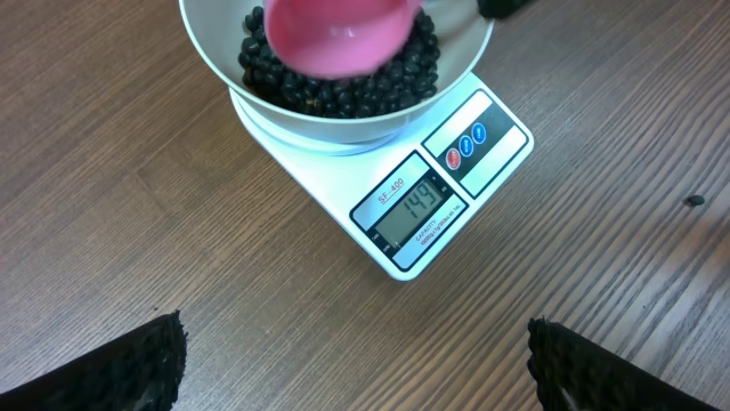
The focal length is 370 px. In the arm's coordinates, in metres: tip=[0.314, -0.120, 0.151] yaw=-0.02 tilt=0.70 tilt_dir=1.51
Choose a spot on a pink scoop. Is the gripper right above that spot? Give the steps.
Pink scoop: at (335, 38)
Spot straight below the gripper: (354, 314)
Error right in the picture ≈ -0.015 m
Error up in the picture ≈ 0.156 m
Picture right, in the arm's axes = (cos(yaw), sin(yaw)) = (cos(-0.02), sin(-0.02)) = (1.000, -0.020)
Picture up, in the arm's axes = (-sin(yaw), cos(yaw)) = (0.020, 1.000)
Move = error right · picture right + error up · picture up = -0.015 · (1.000, -0.020) + 0.156 · (0.020, 1.000) = (-0.012, 0.156) m
New position = tip + move = (0.314, -0.120) + (-0.012, 0.156) = (0.302, 0.036) m
Distance to move = √((-0.012)² + 0.156²) = 0.156 m
Lined up (within 0.02 m)? 0.156 ≥ 0.02, so no
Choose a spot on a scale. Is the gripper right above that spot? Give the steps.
Scale: at (402, 186)
Spot straight below the gripper: (354, 314)
Error right in the picture ≈ 0.030 m
Error up in the picture ≈ 0.086 m
Picture right, in the arm's axes = (cos(yaw), sin(yaw)) = (cos(-0.02), sin(-0.02)) = (1.000, -0.020)
Picture up, in the arm's axes = (-sin(yaw), cos(yaw)) = (0.020, 1.000)
Move = error right · picture right + error up · picture up = 0.030 · (1.000, -0.020) + 0.086 · (0.020, 1.000) = (0.032, 0.085) m
New position = tip + move = (0.314, -0.120) + (0.032, 0.085) = (0.346, -0.035) m
Distance to move = √(0.032² + 0.085²) = 0.091 m
Lined up (within 0.02 m)? 0.091 ≥ 0.02, so no
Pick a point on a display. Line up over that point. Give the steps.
Display: at (406, 216)
Spot straight below the gripper: (354, 314)
Error right in the picture ≈ 0.034 m
Error up in the picture ≈ 0.066 m
Picture right, in the arm's axes = (cos(yaw), sin(yaw)) = (cos(-0.02), sin(-0.02)) = (1.000, -0.020)
Picture up, in the arm's axes = (-sin(yaw), cos(yaw)) = (0.020, 1.000)
Move = error right · picture right + error up · picture up = 0.034 · (1.000, -0.020) + 0.066 · (0.020, 1.000) = (0.035, 0.065) m
New position = tip + move = (0.314, -0.120) + (0.035, 0.065) = (0.349, -0.055) m
Distance to move = √(0.035² + 0.065²) = 0.074 m
Lined up before the move (within 0.02 m)? 0.074 ≥ 0.02, so no
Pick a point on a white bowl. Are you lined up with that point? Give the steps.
White bowl: at (335, 129)
Spot straight below the gripper: (354, 314)
Error right in the picture ≈ -0.013 m
Error up in the picture ≈ 0.093 m
Picture right, in the arm's axes = (cos(yaw), sin(yaw)) = (cos(-0.02), sin(-0.02)) = (1.000, -0.020)
Picture up, in the arm's axes = (-sin(yaw), cos(yaw)) = (0.020, 1.000)
Move = error right · picture right + error up · picture up = -0.013 · (1.000, -0.020) + 0.093 · (0.020, 1.000) = (-0.011, 0.093) m
New position = tip + move = (0.314, -0.120) + (-0.011, 0.093) = (0.303, -0.027) m
Distance to move = √((-0.011)² + 0.093²) = 0.094 m
Lined up (within 0.02 m)? 0.094 ≥ 0.02, so no
